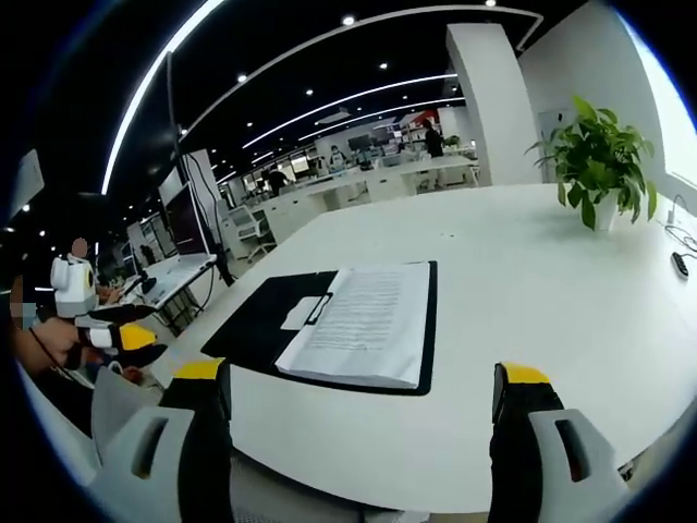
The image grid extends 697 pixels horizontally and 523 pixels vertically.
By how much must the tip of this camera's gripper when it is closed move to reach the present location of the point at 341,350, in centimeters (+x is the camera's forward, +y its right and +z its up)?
(19.1, -2.8, -5.9)

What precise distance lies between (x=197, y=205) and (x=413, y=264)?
0.624 metres

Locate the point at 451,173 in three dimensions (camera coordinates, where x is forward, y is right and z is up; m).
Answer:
(4.279, 1.966, 1.944)

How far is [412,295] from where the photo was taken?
392 mm

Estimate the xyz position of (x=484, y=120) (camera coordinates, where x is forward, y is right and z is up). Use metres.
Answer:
(1.941, 1.439, 1.663)

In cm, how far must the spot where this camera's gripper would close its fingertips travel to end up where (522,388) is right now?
8.7

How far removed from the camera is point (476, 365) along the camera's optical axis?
242 millimetres

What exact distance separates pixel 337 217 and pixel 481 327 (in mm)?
929

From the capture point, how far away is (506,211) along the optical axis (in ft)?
2.060

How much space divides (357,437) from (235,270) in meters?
3.405

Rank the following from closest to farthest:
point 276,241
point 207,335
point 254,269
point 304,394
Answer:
1. point 304,394
2. point 207,335
3. point 254,269
4. point 276,241

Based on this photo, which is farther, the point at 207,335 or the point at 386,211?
the point at 386,211

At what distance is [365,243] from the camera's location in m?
0.703

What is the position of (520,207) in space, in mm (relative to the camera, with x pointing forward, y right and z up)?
(637, 564, 204)

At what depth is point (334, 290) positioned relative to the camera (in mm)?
483

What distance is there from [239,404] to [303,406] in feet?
0.381

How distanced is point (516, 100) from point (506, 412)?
10.187 ft

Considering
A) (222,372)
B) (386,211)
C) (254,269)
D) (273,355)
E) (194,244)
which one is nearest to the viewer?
(222,372)

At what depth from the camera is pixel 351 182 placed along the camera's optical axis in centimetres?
263.9

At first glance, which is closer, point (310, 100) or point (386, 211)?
point (386, 211)

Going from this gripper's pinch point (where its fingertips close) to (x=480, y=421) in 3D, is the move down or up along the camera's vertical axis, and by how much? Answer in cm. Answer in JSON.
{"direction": "down", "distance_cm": 10.2}

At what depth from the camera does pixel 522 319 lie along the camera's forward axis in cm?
27.2

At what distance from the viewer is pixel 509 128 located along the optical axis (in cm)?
187.8

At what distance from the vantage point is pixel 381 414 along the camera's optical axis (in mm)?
225

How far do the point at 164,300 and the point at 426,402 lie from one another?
651 millimetres

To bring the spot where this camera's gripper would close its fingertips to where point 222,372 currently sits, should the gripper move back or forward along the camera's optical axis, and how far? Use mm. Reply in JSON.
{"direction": "back", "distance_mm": 37}

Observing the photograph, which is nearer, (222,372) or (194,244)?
(222,372)
